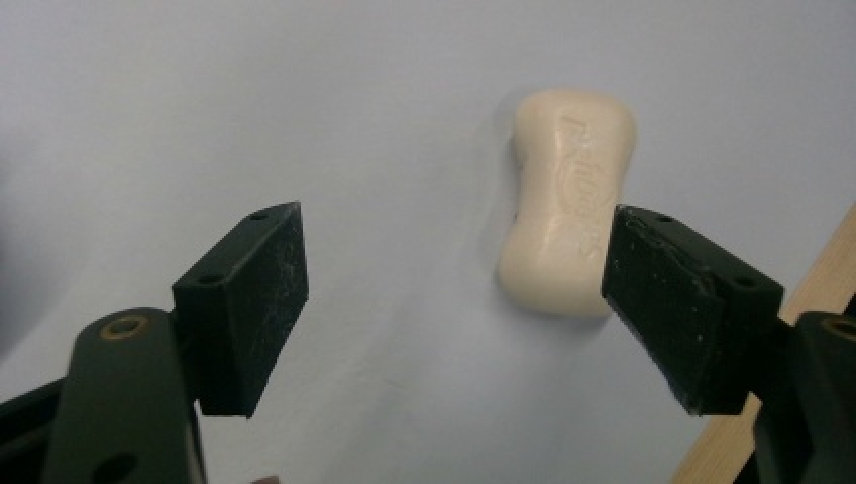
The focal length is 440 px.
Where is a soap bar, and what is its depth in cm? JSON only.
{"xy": [574, 126], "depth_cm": 17.0}
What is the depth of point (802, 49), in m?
0.217
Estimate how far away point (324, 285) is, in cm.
18.7
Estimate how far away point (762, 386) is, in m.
0.071
